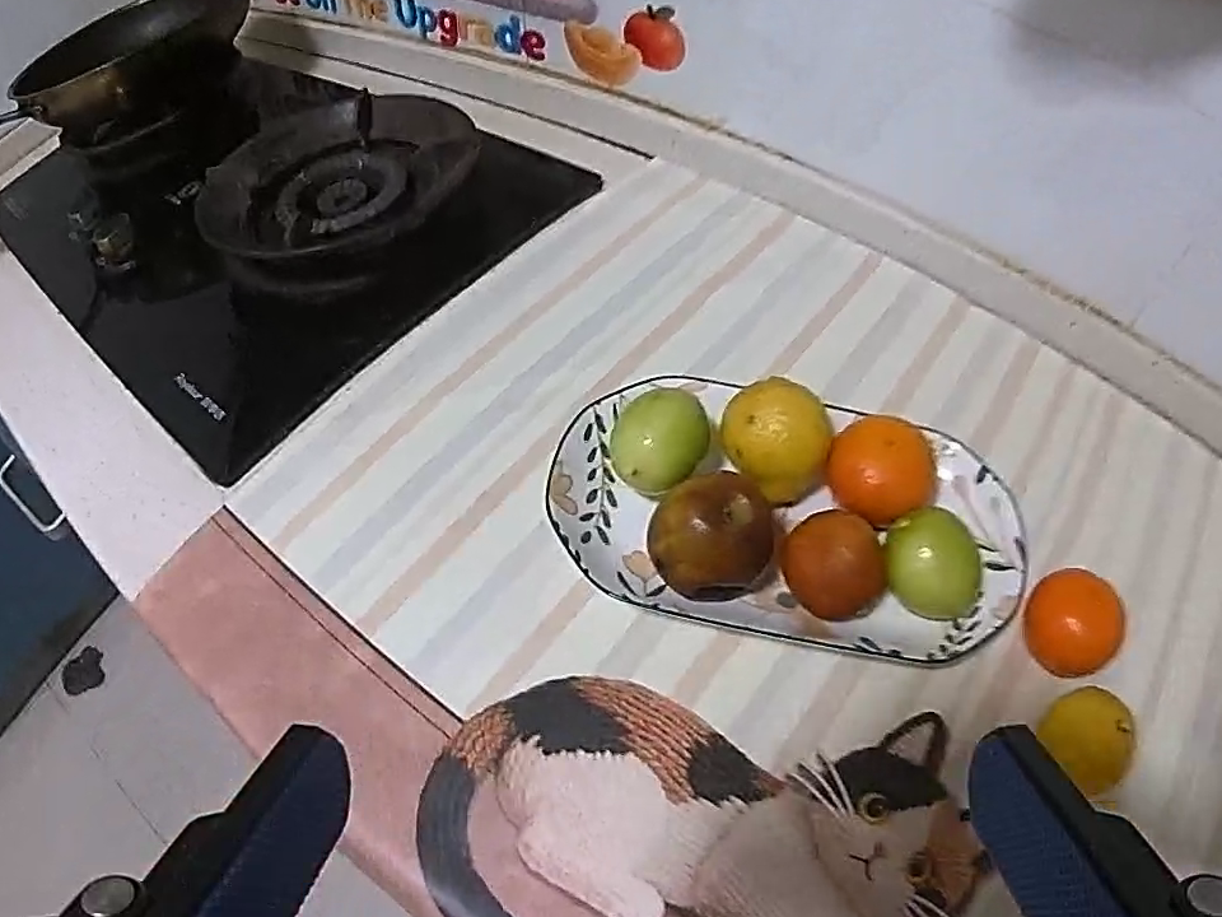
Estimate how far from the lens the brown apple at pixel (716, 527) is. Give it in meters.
The brown apple at pixel (716, 527) sits about 0.381 m away.
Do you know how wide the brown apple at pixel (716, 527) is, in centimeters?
Best guess: 6.4 cm.
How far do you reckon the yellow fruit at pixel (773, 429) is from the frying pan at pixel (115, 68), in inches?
Straight line: 28.6 in.
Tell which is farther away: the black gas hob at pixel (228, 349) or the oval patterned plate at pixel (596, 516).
Looks like the black gas hob.
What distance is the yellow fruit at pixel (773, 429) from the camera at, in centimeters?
The yellow fruit at pixel (773, 429) sits about 41.6 cm away.
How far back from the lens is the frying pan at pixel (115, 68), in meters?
Close to 0.545 m.
